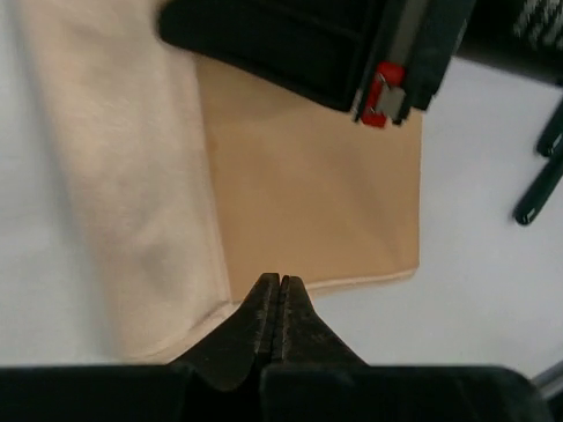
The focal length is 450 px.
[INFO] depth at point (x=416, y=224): 0.268 m
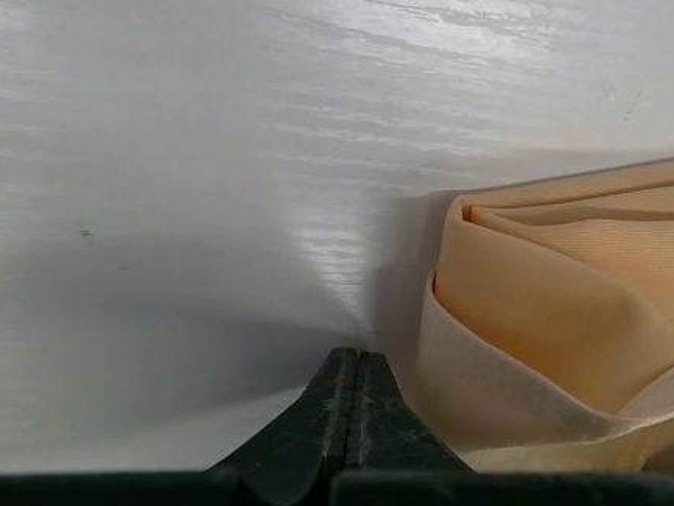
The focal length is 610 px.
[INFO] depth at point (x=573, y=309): 0.132 m
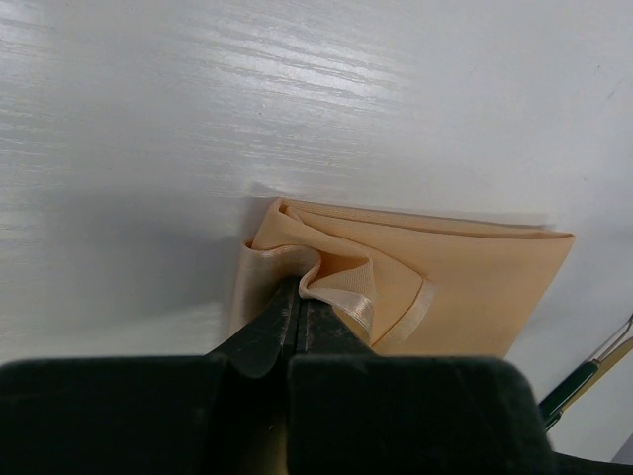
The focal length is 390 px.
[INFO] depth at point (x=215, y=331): 0.148 m
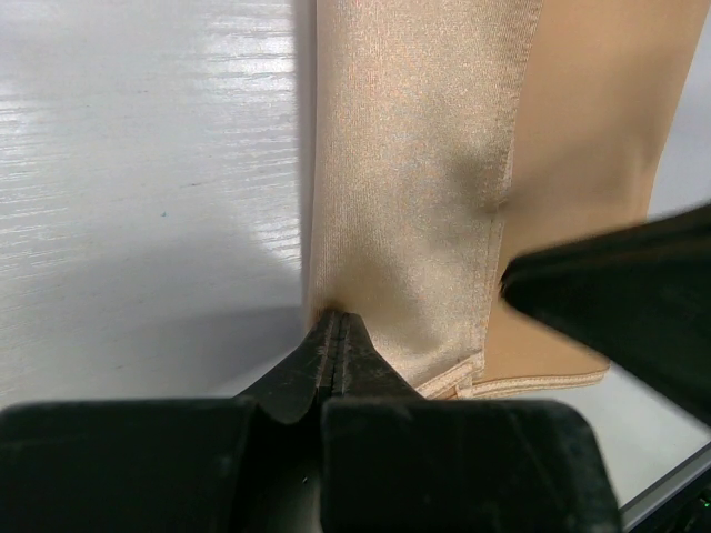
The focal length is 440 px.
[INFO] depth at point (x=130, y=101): 0.103 m
